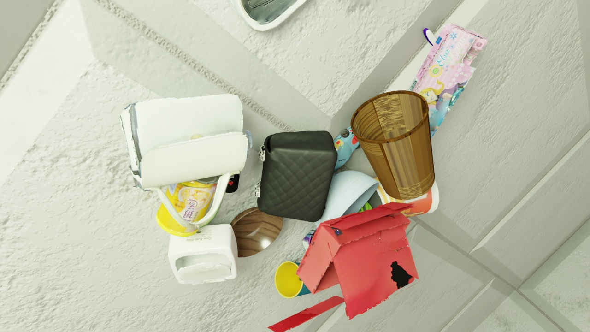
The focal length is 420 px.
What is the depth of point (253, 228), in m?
0.77
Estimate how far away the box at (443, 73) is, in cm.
78.1
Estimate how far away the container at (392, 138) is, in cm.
76.9
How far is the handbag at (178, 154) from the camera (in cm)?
55.0
